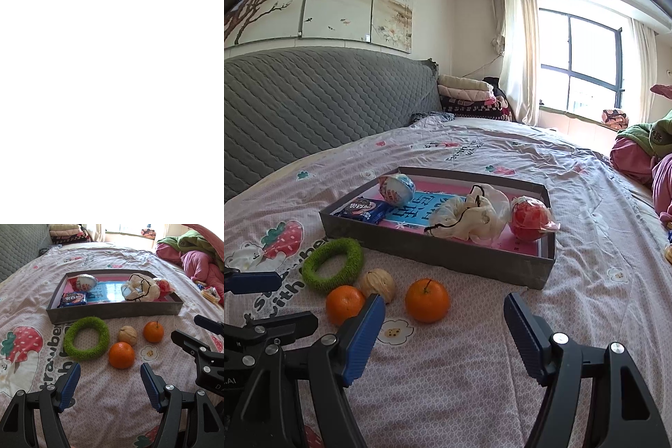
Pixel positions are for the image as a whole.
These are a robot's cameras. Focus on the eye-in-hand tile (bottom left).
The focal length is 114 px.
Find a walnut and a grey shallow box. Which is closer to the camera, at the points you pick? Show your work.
Walnut: at (127, 335), depth ≈ 17.6 cm
Grey shallow box: at (113, 313), depth ≈ 21.8 cm
Depths: 17.6 < 21.8
Closer: walnut
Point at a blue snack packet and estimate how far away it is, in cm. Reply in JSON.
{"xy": [74, 299], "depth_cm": 21.6}
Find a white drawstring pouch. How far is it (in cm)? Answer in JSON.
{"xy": [141, 290], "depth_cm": 23.2}
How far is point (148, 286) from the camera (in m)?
0.222
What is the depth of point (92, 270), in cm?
34.6
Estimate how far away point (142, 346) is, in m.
0.192
